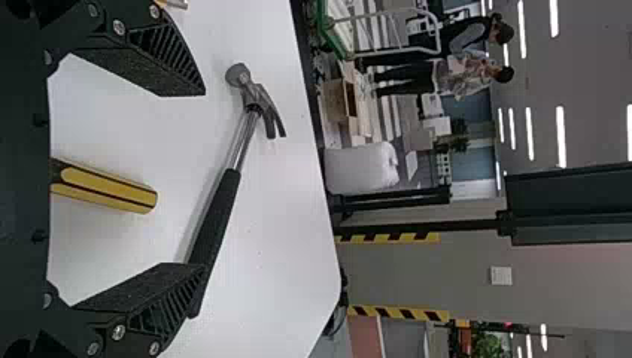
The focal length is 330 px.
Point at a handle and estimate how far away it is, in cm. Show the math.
Pixel: (209, 239)
Endpoints: (197, 238), (219, 246)
Span in the image = sqrt((219 - 197)**2 + (246 - 238)**2) = 23 px
True span ~ 2.0 cm
Depth = focal length * true span / span in the image = 330 * 2.0 / 23 = 28.7 cm
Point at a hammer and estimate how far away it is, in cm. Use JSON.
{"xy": [260, 109], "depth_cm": 36.4}
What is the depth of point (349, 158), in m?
2.431
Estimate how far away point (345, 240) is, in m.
2.562
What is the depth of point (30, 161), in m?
0.098
